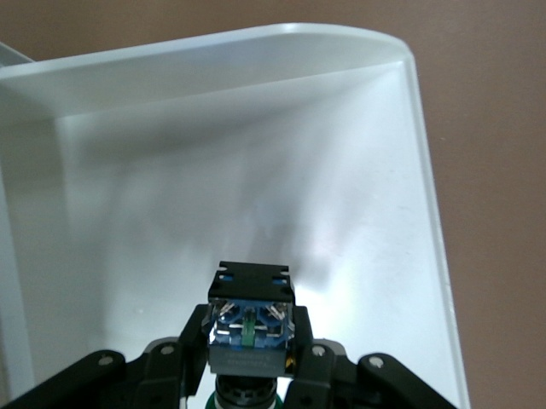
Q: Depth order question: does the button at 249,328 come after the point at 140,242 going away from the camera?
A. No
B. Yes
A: A. No
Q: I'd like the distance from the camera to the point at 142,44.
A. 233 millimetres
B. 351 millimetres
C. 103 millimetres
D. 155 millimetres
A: A. 233 millimetres
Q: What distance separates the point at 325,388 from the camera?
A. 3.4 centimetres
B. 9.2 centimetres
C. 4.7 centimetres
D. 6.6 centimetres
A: B. 9.2 centimetres
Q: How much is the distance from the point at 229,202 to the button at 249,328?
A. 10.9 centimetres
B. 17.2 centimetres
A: A. 10.9 centimetres
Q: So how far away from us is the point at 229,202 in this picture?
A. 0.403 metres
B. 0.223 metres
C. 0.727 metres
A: B. 0.223 metres
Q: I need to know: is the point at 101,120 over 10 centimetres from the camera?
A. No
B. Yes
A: B. Yes
